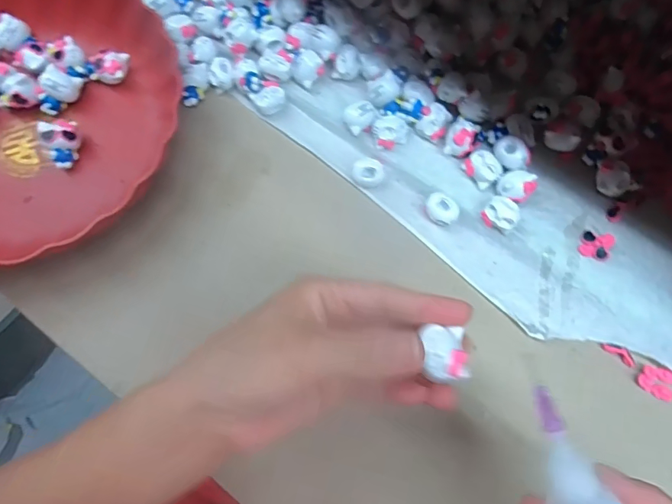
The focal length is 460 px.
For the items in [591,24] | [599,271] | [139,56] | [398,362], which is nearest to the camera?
[398,362]

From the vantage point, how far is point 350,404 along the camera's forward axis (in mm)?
284

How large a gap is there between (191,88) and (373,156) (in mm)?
155

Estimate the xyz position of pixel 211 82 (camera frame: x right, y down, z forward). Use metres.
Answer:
(-0.099, -0.137, 0.376)

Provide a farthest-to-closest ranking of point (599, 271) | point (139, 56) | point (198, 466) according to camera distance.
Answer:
point (139, 56)
point (599, 271)
point (198, 466)

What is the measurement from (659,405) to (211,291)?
1.052 ft

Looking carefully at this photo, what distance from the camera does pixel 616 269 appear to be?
12.37 inches

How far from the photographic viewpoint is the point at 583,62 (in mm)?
348

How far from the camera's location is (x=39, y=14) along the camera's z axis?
39.3 centimetres

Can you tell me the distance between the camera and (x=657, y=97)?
0.326m

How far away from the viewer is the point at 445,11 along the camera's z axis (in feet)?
1.168

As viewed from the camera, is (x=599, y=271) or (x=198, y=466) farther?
(x=599, y=271)

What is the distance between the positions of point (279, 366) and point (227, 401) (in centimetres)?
2.7

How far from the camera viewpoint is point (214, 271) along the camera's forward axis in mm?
347

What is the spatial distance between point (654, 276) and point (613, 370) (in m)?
0.073

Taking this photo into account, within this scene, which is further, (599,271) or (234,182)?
(234,182)

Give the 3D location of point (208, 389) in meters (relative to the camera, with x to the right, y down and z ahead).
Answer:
(-0.055, 0.060, 0.203)

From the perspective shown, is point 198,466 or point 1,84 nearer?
point 198,466

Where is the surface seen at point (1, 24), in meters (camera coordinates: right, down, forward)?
(-0.266, -0.181, 0.383)

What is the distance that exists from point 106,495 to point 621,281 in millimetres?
335

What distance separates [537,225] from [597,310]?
7.2cm

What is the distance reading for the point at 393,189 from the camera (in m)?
0.351

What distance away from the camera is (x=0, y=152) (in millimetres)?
365
